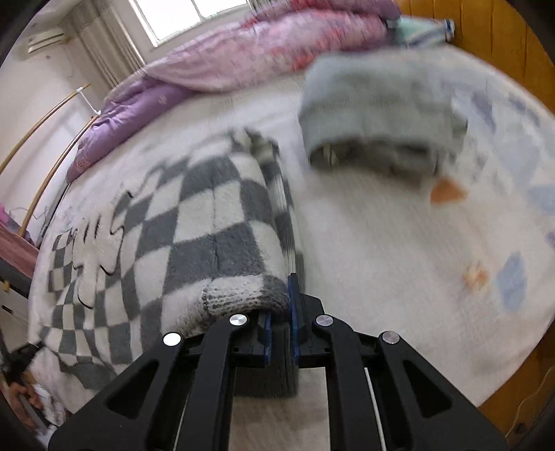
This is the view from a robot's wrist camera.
Give the pixel coordinates of the grey-and-cream checked sweater. If something is missing from the image, reply "unknown". [194, 239]
What's the camera's distance to the folded grey garment? No need to be exact. Spell it out. If something is missing from the image, reply "unknown". Seven inches.
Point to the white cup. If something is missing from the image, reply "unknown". unknown
